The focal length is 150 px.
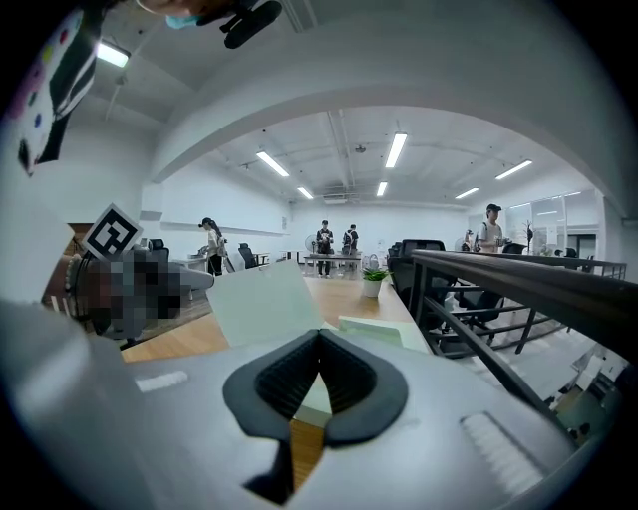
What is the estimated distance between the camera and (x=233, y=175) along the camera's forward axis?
3.71 meters

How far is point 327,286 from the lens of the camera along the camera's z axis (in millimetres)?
1025

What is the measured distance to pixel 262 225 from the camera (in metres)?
5.19

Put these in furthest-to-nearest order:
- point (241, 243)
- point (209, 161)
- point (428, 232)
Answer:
point (428, 232) → point (241, 243) → point (209, 161)

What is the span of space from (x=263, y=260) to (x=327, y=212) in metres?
3.28

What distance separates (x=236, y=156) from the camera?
3.22m

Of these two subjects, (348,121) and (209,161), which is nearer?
(348,121)

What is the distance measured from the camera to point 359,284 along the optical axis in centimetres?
106.7

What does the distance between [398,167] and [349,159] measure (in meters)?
1.81

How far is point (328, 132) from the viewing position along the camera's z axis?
267.4cm

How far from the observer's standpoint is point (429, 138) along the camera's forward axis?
8.443 feet

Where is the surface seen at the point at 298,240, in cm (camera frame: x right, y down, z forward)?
(-82.2, -65.1, 649.7)

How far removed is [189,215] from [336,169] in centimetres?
436.5

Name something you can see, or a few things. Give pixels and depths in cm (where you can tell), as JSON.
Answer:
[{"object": "tilted cover", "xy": [259, 298]}, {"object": "small potted plant", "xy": [372, 281], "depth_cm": 77.0}]

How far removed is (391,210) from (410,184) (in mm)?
1351

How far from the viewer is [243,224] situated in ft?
14.22

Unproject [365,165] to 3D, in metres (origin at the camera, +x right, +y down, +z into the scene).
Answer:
(1.569, -2.938, 4.376)

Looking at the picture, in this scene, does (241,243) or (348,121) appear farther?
(241,243)
